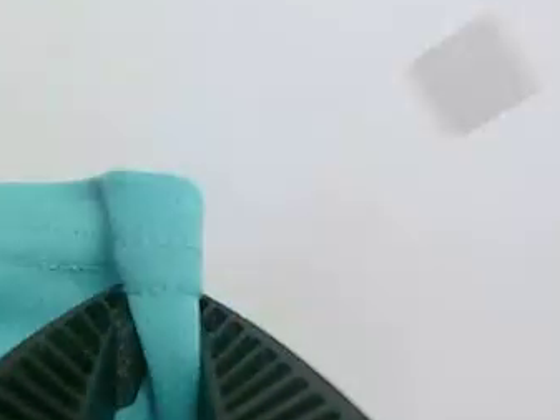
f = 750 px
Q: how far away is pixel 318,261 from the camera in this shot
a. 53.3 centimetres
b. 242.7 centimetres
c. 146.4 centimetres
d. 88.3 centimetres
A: a
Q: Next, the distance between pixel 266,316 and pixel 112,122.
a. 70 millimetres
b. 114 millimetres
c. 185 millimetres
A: c
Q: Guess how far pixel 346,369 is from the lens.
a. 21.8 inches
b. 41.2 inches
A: a
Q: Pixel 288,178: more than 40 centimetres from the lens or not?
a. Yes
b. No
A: a
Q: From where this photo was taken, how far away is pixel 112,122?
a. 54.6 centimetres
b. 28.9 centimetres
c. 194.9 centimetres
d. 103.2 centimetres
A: a
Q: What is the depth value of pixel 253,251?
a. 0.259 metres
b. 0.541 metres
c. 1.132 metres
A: b
